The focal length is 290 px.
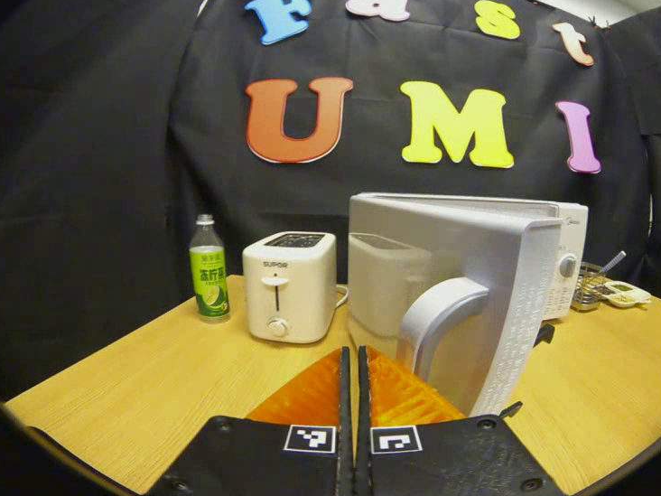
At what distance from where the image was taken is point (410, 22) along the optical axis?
0.62 meters

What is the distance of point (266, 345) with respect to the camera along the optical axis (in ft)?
1.27

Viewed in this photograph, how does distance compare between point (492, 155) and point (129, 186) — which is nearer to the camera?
point (129, 186)

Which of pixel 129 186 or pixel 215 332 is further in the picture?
pixel 129 186

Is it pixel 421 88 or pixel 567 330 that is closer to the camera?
pixel 567 330

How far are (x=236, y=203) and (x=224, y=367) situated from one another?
51.2cm

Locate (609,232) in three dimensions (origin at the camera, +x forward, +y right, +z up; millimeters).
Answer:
(626, 950, 30)

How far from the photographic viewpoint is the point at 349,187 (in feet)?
2.35

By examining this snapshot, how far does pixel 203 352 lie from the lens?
0.35 m

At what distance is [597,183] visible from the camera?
0.61 meters

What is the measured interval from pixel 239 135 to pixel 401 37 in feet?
1.98

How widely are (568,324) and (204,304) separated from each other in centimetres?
63.9

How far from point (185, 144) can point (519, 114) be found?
996 mm

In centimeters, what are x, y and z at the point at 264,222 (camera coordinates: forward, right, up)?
(72.7, -17.4, 7.2)

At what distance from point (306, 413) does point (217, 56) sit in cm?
96.9

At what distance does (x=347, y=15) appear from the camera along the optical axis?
62.5 cm

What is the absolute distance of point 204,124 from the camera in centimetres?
67.6

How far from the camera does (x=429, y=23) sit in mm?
613

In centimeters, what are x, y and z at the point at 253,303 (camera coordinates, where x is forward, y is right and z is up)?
(38.4, -10.9, -8.8)

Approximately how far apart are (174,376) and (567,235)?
604 mm

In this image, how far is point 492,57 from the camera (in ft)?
2.02
